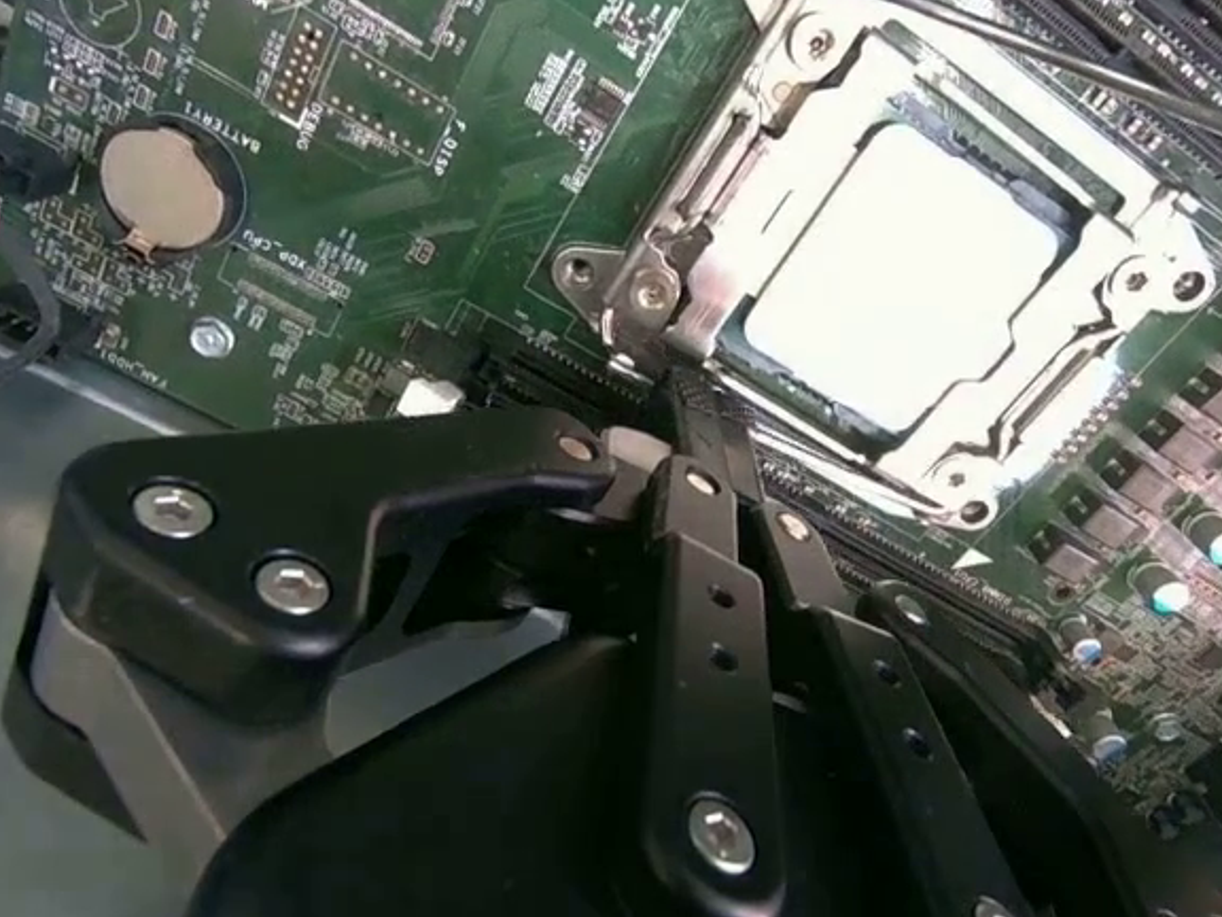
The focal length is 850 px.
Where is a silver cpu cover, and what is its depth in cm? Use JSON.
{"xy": [822, 257], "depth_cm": 14.0}
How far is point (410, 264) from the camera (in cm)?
14.9
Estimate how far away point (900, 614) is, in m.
0.115
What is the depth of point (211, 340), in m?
0.155
